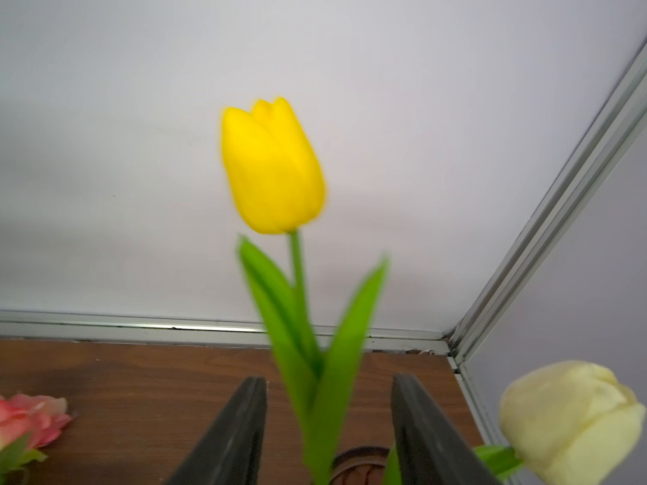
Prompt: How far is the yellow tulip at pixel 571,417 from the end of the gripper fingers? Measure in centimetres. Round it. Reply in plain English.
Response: Straight-line range from the fingertips to the yellow tulip at pixel 571,417: 9cm.

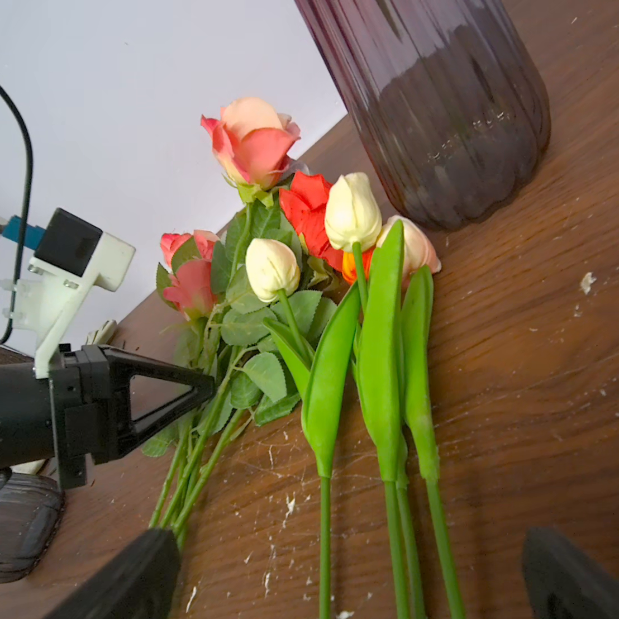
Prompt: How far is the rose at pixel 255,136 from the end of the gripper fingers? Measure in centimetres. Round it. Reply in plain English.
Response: Straight-line range from the fingertips to the rose at pixel 255,136: 28cm.

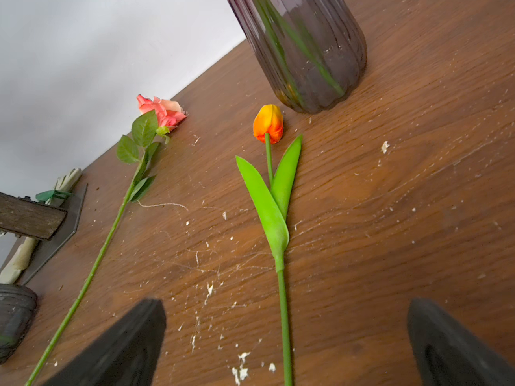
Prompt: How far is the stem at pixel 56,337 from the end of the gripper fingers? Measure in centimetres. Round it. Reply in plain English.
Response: Straight-line range from the fingertips to the stem at pixel 56,337: 41cm.

